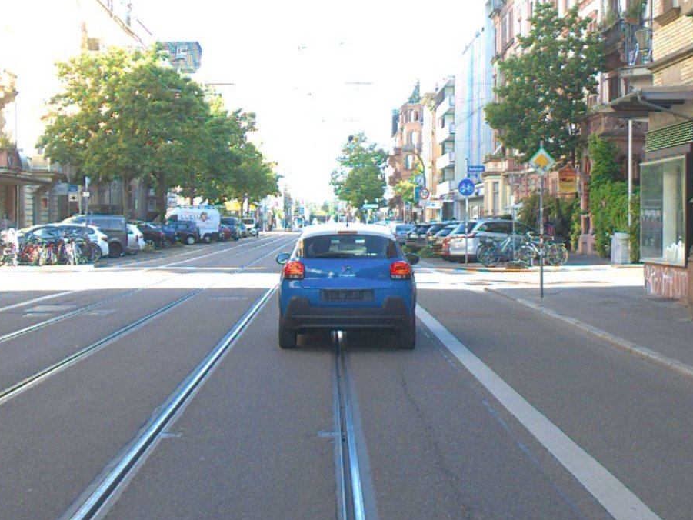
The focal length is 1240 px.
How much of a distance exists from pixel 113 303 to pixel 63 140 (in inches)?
1527

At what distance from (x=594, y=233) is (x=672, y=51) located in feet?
87.0

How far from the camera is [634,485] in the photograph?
7.38 metres

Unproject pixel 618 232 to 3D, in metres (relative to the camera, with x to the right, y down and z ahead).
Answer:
(9.70, -0.92, 44.01)

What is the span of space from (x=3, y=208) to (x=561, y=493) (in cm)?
6140

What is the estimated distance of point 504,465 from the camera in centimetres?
793

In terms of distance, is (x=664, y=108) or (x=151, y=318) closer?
(x=151, y=318)

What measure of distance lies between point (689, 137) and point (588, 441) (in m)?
15.5

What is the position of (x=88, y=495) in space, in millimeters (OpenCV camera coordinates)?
(-1459, 1264, 7087)

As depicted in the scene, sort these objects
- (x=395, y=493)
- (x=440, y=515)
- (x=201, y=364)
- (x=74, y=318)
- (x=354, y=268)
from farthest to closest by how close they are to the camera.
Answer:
(x=74, y=318), (x=354, y=268), (x=201, y=364), (x=395, y=493), (x=440, y=515)

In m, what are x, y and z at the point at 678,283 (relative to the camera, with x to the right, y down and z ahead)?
(6.47, 0.44, 24.10)

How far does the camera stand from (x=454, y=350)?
15.0m

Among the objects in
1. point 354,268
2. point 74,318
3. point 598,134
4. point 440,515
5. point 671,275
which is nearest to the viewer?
point 440,515

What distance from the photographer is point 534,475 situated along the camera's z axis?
302 inches

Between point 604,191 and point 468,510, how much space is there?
41480 millimetres

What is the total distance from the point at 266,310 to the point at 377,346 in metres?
6.43

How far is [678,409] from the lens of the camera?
1064 centimetres

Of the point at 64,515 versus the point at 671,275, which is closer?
the point at 64,515

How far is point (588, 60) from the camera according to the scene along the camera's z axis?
52.9 metres

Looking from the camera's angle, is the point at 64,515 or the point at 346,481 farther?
the point at 346,481

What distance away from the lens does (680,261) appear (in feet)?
77.8

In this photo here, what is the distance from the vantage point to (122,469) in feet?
25.7

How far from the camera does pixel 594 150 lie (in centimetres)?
4853
